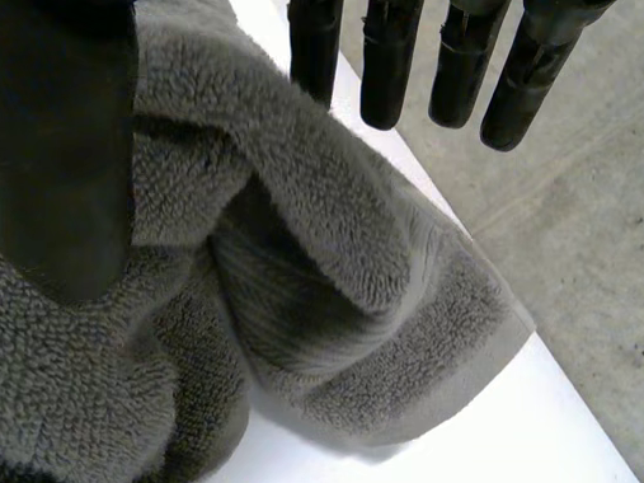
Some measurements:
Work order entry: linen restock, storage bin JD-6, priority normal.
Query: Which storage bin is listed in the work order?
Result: Bin JD-6
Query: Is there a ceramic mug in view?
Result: No, there is no mug in view.
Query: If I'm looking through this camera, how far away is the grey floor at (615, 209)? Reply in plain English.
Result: 54cm from the camera.
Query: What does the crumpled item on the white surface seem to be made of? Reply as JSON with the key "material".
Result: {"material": "terry cloth"}
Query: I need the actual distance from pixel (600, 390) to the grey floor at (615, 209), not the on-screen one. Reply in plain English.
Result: It's about 19cm.
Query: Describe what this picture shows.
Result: A crumpled grey towel lies on a white surface above a grey concrete-like floor, with black robotic fingers reaching in from the top and a dark shape at the left.
